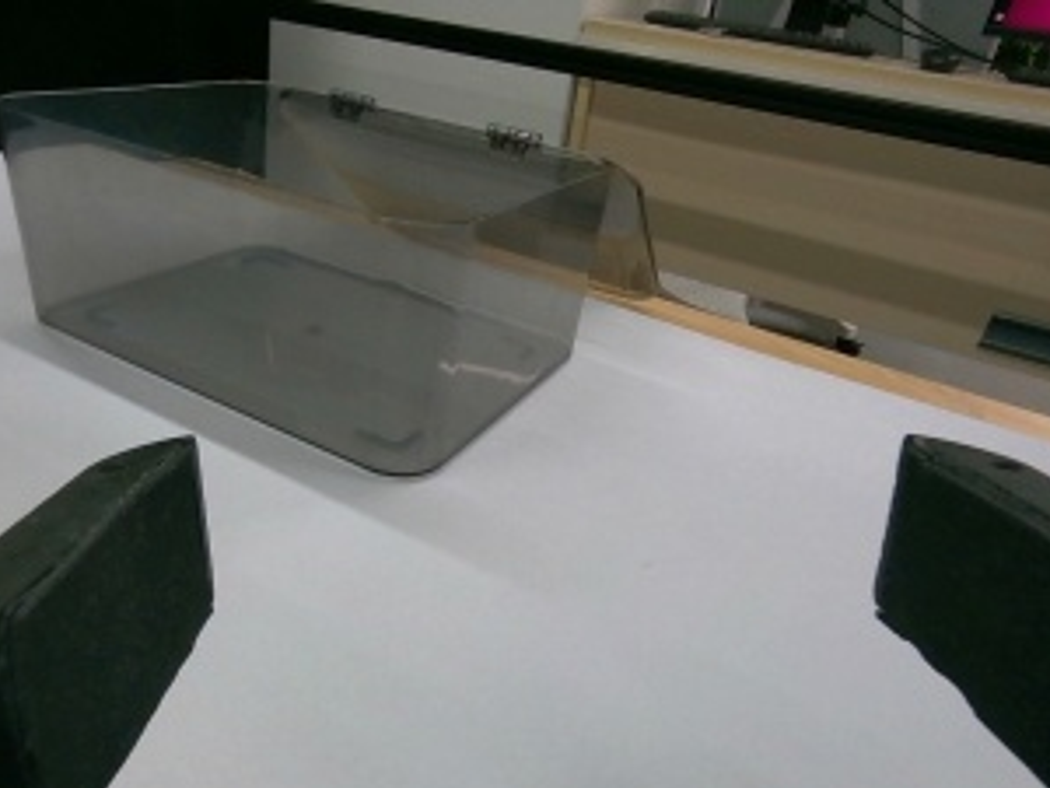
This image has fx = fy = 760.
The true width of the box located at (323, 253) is 25.7 centimeters.
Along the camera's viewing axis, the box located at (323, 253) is 25.6 centimeters out.
